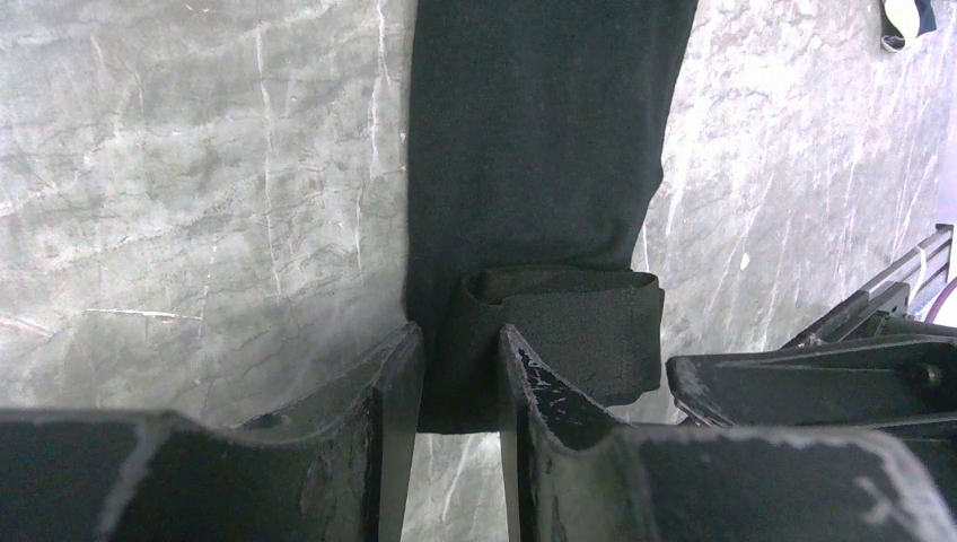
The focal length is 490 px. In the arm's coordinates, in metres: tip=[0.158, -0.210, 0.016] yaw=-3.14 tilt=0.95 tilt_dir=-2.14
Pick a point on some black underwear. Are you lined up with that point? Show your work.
Black underwear: at (542, 136)
Going straight down, the gripper lands at: (457, 331)
Offset right in the picture ~ 0.035 m
Offset up in the picture ~ 0.062 m
Picture right, in the arm's axes = (cos(yaw), sin(yaw)) = (cos(-3.14), sin(-3.14)) = (-1.000, -0.002)
Picture up, in the arm's axes = (-sin(yaw), cos(yaw)) = (0.002, -1.000)
Move = offset right * picture right + offset up * picture up = 0.035 * (-1.000, -0.002) + 0.062 * (0.002, -1.000) = (-0.035, -0.062) m
Goal = tip + move = (0.158, -0.210) + (-0.035, -0.062) = (0.123, -0.272) m
Length of the move = sqrt((-0.035)**2 + (-0.062)**2) = 0.071 m
Lined up (within 0.02 m)? 0.071 >= 0.02, so no
